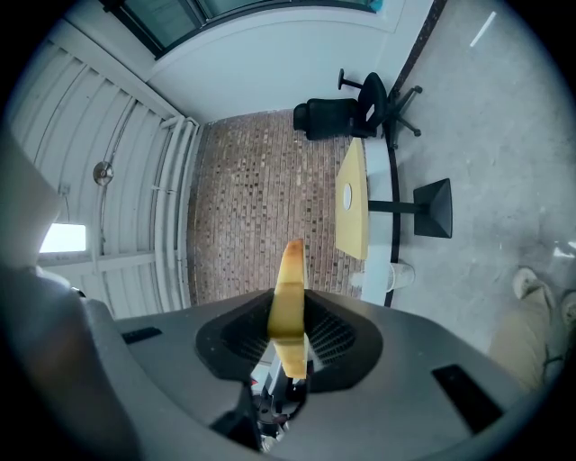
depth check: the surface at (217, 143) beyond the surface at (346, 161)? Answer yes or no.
Yes.

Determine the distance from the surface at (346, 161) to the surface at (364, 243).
565 millimeters.

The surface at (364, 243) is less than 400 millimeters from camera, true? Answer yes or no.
No.

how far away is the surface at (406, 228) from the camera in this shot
1127 millimeters.

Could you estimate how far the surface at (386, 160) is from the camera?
1259 millimeters.

